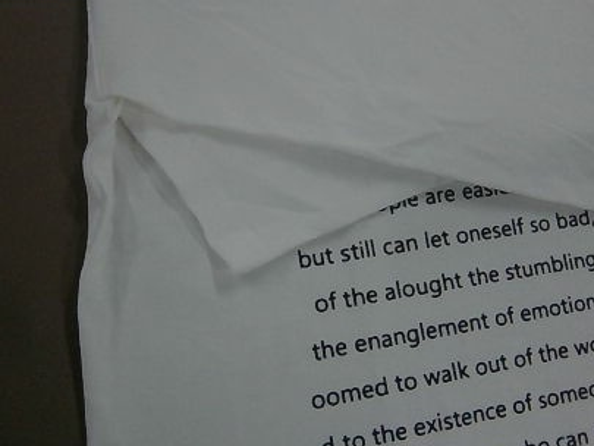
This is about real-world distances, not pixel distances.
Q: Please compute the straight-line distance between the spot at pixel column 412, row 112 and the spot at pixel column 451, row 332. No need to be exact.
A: Approx. 115 mm.
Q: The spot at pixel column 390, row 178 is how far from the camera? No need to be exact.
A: Approx. 352 mm.
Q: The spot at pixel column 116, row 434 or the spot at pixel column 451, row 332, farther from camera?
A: The spot at pixel column 451, row 332.
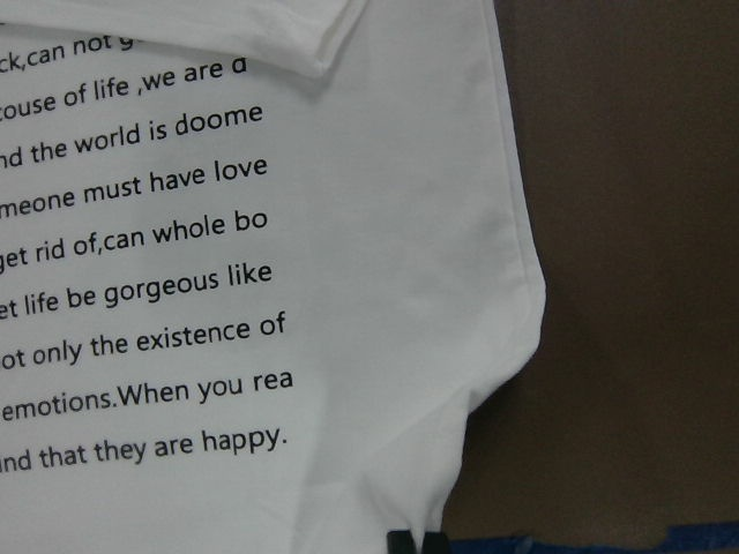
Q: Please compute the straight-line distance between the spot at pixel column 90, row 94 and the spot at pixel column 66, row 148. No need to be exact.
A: Approx. 26 mm.
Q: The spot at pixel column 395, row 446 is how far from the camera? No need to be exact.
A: Approx. 179 mm.
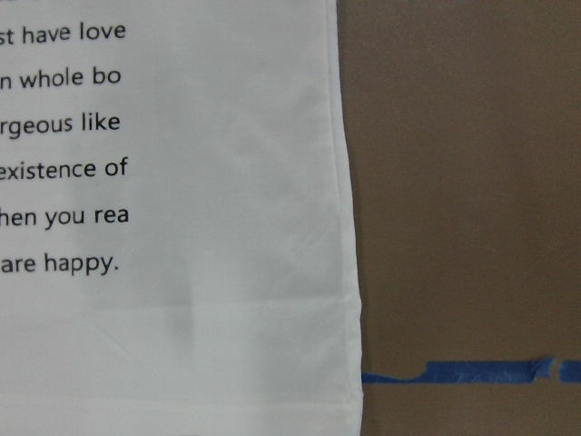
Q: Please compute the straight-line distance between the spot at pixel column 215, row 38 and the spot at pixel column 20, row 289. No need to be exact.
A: Approx. 152 mm.
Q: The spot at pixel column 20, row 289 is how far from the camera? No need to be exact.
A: Approx. 201 mm.
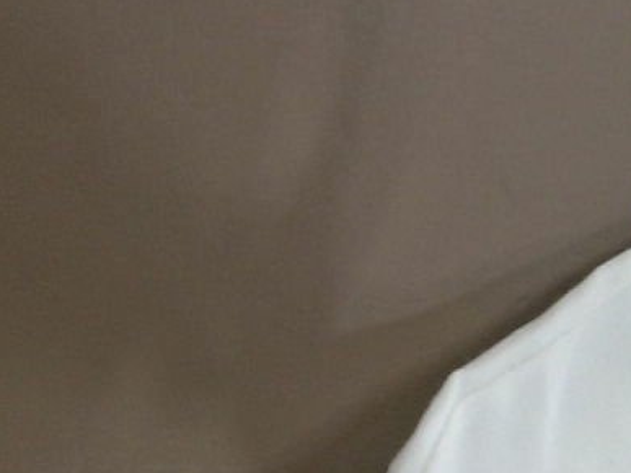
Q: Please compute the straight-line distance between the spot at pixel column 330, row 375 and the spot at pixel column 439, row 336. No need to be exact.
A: Approx. 27 mm.
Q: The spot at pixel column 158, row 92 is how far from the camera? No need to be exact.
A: Approx. 152 mm.
